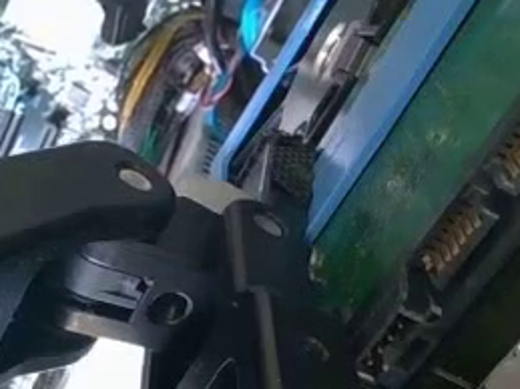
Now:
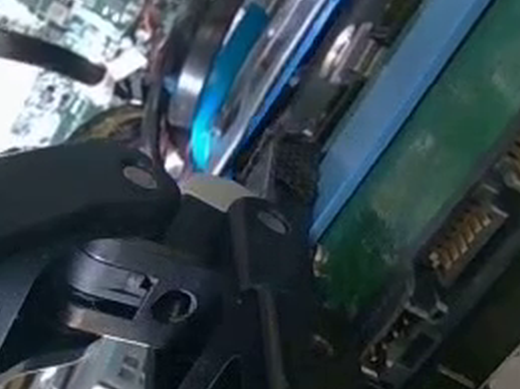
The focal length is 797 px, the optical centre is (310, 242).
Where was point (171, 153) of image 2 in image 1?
[223, 42]
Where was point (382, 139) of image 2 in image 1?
moved
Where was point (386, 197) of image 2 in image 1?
moved
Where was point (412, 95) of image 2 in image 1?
moved
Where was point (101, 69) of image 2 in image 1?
out of view
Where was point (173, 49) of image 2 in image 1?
out of view
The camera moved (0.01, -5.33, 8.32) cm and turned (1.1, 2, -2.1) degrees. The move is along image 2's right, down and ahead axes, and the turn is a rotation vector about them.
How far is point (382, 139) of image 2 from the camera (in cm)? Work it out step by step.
In image 1: it moved, so can't triangulate
Depth: about 12.8 cm
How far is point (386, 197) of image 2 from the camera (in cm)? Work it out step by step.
In image 1: it moved, so can't triangulate
Depth: about 12.2 cm
